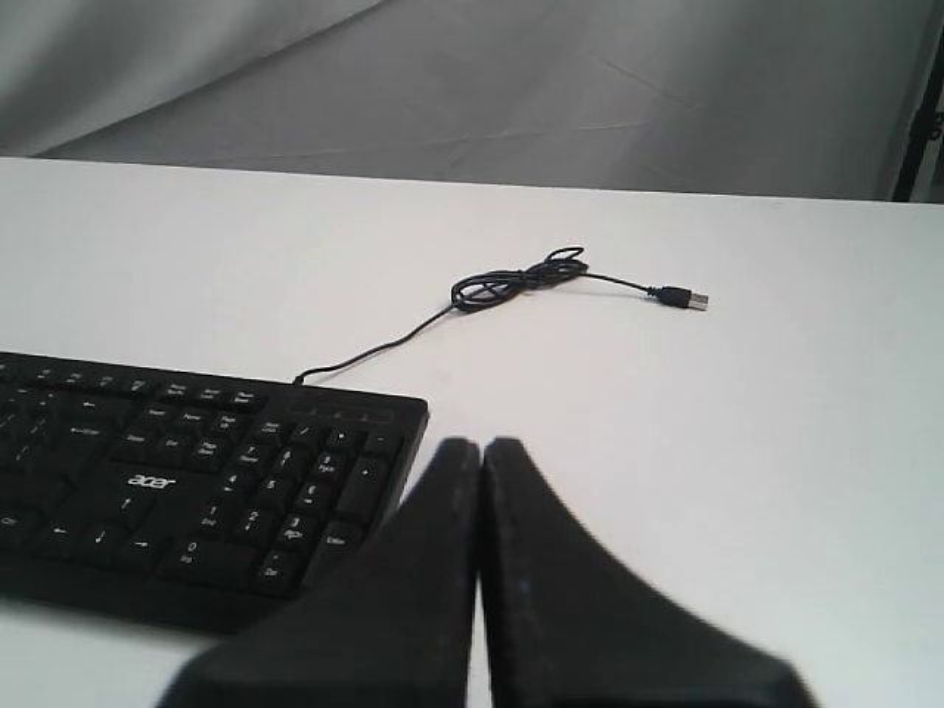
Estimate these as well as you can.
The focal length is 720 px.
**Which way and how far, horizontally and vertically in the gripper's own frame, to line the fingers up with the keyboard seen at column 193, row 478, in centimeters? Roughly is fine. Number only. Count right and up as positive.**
(-12, -9)

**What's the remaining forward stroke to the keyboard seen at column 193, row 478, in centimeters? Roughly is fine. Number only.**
17

